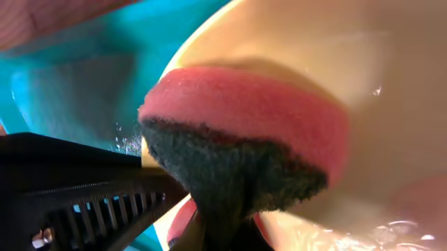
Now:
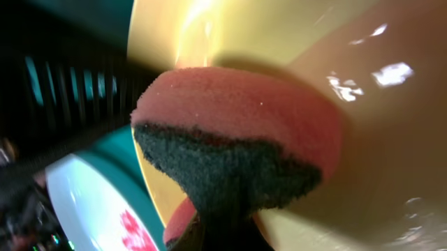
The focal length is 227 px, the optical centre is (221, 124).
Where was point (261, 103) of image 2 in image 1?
moved
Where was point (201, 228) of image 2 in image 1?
on the gripper
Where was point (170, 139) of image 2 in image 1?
moved
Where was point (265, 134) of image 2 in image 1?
moved
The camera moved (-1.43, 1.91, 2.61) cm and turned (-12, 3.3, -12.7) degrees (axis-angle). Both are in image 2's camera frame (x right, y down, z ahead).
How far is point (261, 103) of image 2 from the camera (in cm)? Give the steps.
Same point in image 1: it moved, so can't triangulate
Estimated depth ≈ 8.0 cm
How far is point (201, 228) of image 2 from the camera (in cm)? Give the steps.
Same point in image 1: it moves with the camera, so can't triangulate
Estimated depth ≈ 6.5 cm
